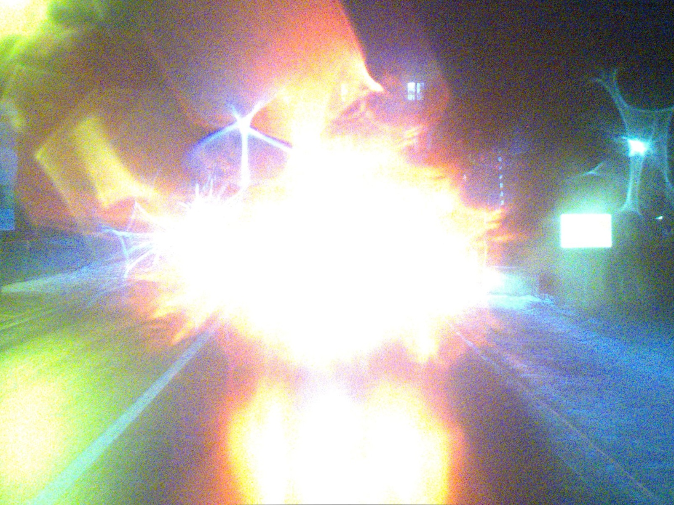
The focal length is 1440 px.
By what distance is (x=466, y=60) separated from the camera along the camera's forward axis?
168 ft

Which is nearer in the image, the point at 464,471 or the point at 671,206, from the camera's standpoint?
the point at 464,471

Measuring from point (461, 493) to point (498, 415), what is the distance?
11.1ft

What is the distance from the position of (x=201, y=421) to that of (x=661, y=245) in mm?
16407

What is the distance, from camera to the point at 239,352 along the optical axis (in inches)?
662

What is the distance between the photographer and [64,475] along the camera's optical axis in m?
8.60

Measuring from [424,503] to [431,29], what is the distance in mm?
44898

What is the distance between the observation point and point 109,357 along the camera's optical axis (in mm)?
16232

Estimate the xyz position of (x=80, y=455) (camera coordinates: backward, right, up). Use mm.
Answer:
(-9407, -1669, -1316)

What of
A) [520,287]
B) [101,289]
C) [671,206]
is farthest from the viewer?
[101,289]

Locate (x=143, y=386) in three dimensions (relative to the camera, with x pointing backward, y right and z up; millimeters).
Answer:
(-13439, -1802, -1246)

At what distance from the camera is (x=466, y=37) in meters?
49.8

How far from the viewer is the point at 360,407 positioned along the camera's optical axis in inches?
608

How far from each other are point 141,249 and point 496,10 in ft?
51.2

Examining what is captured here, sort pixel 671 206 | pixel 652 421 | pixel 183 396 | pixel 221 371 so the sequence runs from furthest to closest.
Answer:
pixel 671 206, pixel 221 371, pixel 183 396, pixel 652 421

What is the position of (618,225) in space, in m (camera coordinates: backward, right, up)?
(-25.95, 5.06, 0.48)

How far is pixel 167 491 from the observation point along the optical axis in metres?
8.17

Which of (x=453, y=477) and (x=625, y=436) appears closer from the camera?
(x=453, y=477)

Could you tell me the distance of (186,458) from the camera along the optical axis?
957 cm

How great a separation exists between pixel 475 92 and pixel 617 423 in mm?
42607

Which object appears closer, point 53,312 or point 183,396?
point 183,396

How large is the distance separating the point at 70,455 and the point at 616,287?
59.1 ft

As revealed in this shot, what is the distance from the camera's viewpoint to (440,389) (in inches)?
515
